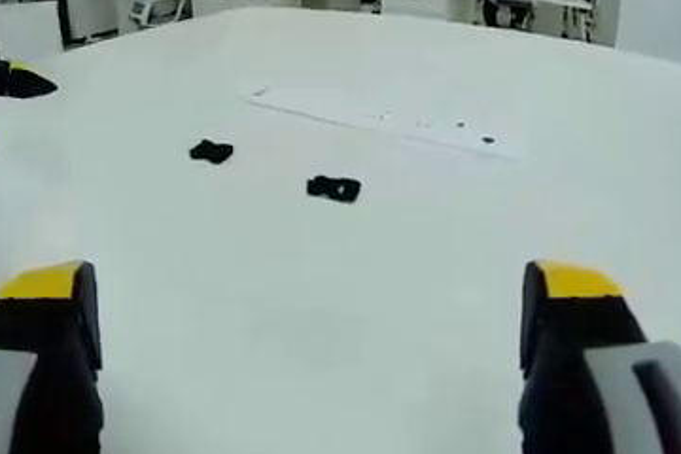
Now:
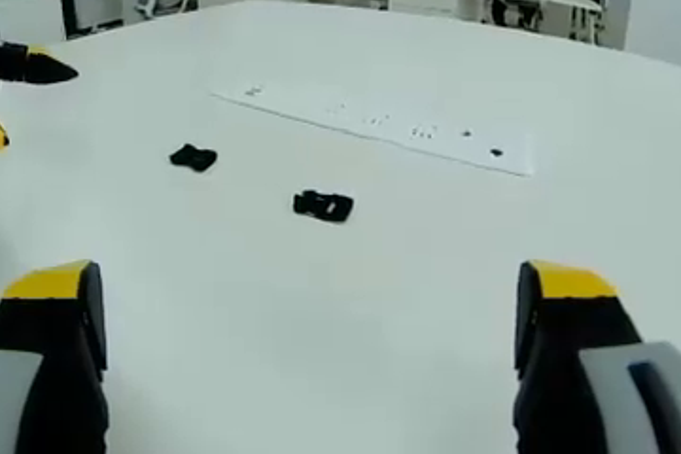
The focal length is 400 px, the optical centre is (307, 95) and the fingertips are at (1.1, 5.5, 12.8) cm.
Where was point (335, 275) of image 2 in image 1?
[342, 260]
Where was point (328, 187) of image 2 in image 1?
[337, 172]
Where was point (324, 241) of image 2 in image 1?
[333, 225]
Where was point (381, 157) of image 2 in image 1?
[386, 147]
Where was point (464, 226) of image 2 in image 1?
[463, 206]
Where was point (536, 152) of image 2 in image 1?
[528, 140]
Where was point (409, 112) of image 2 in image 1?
[409, 108]
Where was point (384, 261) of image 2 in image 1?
[392, 237]
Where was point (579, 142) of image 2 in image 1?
[569, 132]
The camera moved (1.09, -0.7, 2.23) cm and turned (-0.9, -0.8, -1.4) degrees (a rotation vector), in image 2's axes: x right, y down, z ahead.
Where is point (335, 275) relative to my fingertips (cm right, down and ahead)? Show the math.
Same point in image 1: (342, 260)
Lens distortion: too large to triangulate
Depth ~ 17.1 cm
Right of the camera ~ 1.3 cm
Down from the camera ~ 8.3 cm
From the fingertips = (right, down, depth) - fingertips = (1.3, 8.3, 17.1) - (1.1, 5.5, 12.8) = (0.2, 2.8, 4.3) cm
Between the fingers? no
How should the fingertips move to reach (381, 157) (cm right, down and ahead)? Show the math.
Same point in image 1: (386, 147)
Lens distortion: too large to triangulate
Depth ~ 27.3 cm
Right of the camera ~ 5.1 cm
Down from the camera ~ 4.4 cm
From the fingertips = (right, down, depth) - fingertips = (5.1, 4.4, 27.3) - (1.1, 5.5, 12.8) = (4.0, -1.1, 14.5) cm
Between the fingers? no
